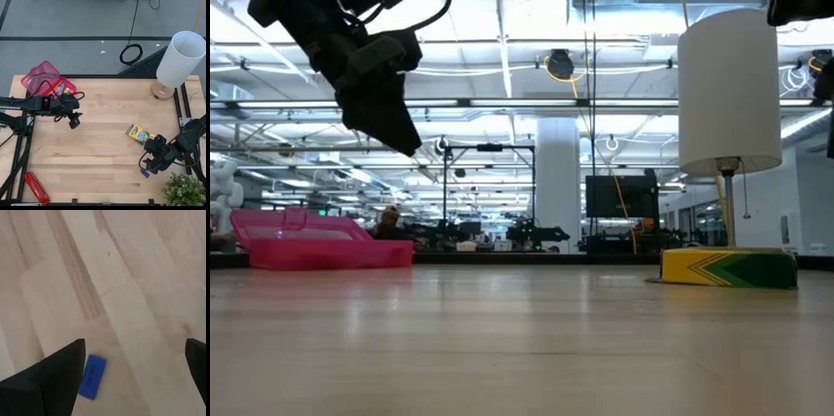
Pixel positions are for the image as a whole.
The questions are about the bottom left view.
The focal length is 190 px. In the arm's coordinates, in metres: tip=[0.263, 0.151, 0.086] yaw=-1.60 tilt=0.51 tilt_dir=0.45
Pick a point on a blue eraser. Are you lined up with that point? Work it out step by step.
Blue eraser: pixel (92, 376)
Where the gripper would land: (148, 338)
Offset right in the image ~ -0.063 m
Offset up in the image ~ -0.042 m
Image right, in the arm's axes = (cos(yaw), sin(yaw)) = (cos(-1.60), sin(-1.60)) = (-0.029, -1.000)
Image up, in the arm's axes = (-sin(yaw), cos(yaw)) = (1.000, -0.029)
Move = offset right * image right + offset up * image up = -0.063 * (-0.029, -1.000) + (-0.042) * (1.000, -0.029) = (-0.040, 0.064) m
Goal = tip + move = (0.263, 0.151) + (-0.040, 0.064) = (0.223, 0.215) m
Length of the move = sqrt((-0.040)**2 + 0.064**2) = 0.075 m
Lined up (within 0.02 m)? 0.075 >= 0.02, so no
